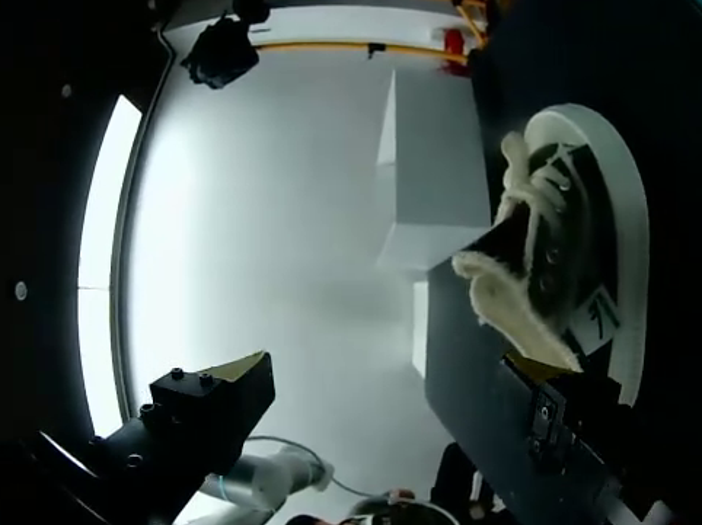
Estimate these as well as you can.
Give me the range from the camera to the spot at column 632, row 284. 13.5 centimeters
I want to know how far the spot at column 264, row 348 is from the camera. 160.9 centimeters
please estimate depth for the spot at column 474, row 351 45.5 centimeters
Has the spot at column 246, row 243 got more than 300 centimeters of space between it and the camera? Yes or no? no
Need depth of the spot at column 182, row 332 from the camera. 162.4 centimeters
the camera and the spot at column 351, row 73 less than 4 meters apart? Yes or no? yes
